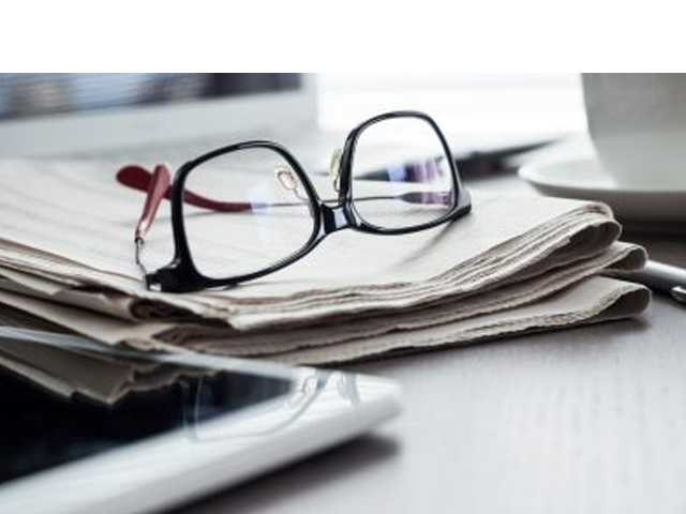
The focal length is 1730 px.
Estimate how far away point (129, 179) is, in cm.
82.0
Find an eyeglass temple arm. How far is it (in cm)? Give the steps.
Position in the image: (162, 190)
Opposite edges: (117, 180), (445, 199)
Apparent size = √((445 − 117)² + (199 − 180)²) = 329 px
Physical size ≈ 14.2 cm
Distance = focal length × physical size ÷ apparent size = 1730 × 14.2 ÷ 329 = 74.7 cm
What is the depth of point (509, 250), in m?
0.632
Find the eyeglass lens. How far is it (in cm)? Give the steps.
Position in the image: (247, 213)
Opposite edges: (198, 270), (288, 164)
Apparent size = √((288 − 198)² + (270 − 164)²) = 139 px
Physical size ≈ 5.4 cm
Distance = focal length × physical size ÷ apparent size = 1730 × 5.4 ÷ 139 = 67.2 cm
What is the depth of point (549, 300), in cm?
62.6
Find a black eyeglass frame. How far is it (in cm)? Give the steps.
Position in the image: (319, 210)
Opposite edges: (146, 277), (455, 162)
Apparent size = √((455 − 146)² + (277 − 162)²) = 330 px
Physical size ≈ 12.4 cm
Distance = focal length × physical size ÷ apparent size = 1730 × 12.4 ÷ 330 = 65.0 cm
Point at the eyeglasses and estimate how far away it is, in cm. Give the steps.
Position in the image: (287, 208)
Opposite edges: (136, 237), (455, 163)
Apparent size = √((455 − 136)² + (237 − 163)²) = 327 px
Physical size ≈ 13.0 cm
Distance = focal length × physical size ÷ apparent size = 1730 × 13.0 ÷ 327 = 68.8 cm
